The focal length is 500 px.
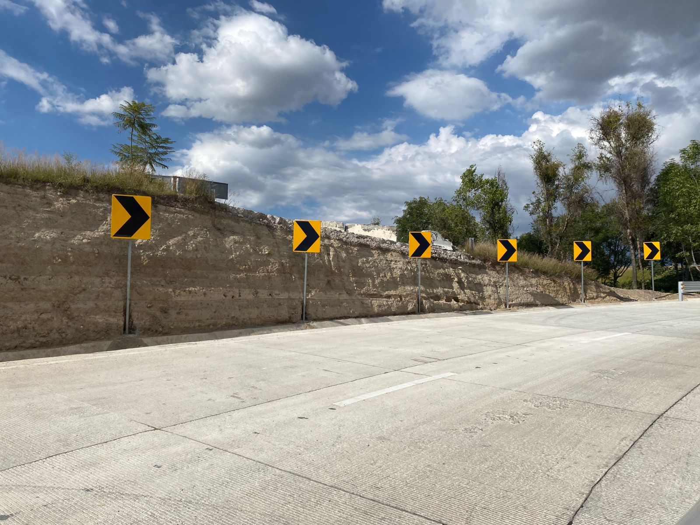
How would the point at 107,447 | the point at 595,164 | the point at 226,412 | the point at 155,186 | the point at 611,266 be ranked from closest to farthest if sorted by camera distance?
the point at 107,447 → the point at 226,412 → the point at 155,186 → the point at 595,164 → the point at 611,266

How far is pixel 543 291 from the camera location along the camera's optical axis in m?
25.4

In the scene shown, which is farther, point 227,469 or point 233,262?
point 233,262

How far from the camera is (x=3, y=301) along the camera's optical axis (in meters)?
9.48

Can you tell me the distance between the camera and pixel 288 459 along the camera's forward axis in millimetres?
4109

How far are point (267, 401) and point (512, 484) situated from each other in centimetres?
305

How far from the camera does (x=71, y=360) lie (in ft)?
27.3

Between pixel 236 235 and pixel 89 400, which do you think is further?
pixel 236 235

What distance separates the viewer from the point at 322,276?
15891mm

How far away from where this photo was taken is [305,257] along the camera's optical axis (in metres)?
15.1

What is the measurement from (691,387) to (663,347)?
4.13 metres

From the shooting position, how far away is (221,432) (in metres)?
4.75

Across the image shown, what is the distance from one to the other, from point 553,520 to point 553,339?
9.02m

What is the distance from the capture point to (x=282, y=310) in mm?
14125

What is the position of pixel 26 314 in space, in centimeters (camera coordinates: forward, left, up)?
(967, 623, -100)

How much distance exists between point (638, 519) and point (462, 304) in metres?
17.7

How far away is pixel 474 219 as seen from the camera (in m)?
36.9

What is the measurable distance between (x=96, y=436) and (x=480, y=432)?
358 cm

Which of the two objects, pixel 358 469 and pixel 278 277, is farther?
pixel 278 277

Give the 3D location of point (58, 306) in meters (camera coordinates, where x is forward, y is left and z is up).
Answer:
(10.12, 5.87, -0.89)

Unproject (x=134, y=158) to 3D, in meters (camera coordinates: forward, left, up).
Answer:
(23.23, 9.96, 4.82)

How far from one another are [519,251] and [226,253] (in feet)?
62.0

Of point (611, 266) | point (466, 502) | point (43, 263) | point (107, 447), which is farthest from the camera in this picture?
point (611, 266)
